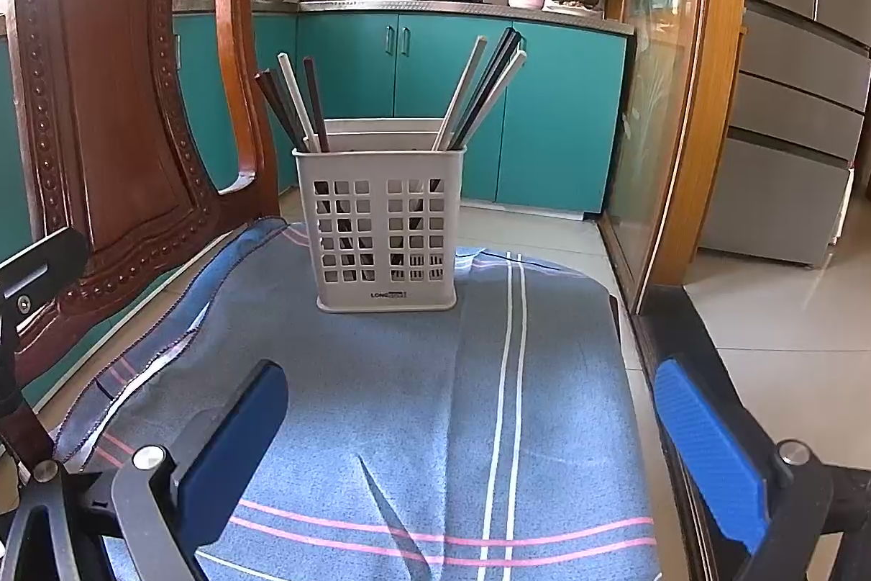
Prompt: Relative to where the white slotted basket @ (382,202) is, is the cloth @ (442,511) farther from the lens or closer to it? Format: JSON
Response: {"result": "closer"}

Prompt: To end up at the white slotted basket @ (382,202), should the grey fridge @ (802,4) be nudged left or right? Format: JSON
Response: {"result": "left"}

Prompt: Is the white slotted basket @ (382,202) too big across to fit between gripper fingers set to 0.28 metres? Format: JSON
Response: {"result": false}

